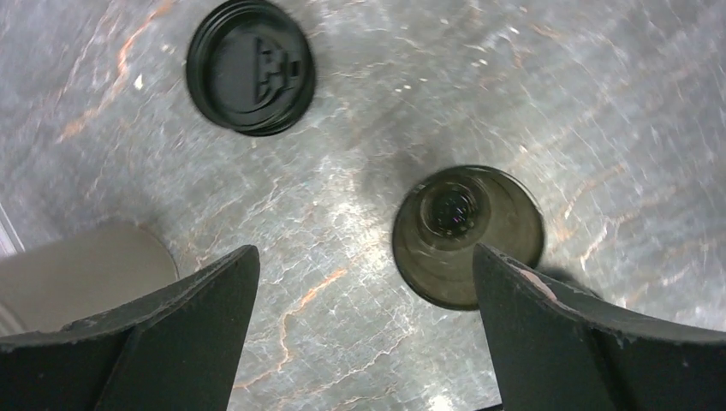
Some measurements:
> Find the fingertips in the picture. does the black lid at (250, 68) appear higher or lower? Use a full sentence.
The black lid at (250, 68) is higher in the picture.
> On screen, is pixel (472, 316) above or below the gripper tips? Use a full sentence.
In the frame, pixel (472, 316) is below the gripper tips.
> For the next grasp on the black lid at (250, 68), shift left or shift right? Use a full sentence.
To reach the black lid at (250, 68), the hand has to go left.
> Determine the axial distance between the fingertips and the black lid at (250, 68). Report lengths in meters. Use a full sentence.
The gripper's remaining advance to be level with the black lid at (250, 68) is 0.167 m.
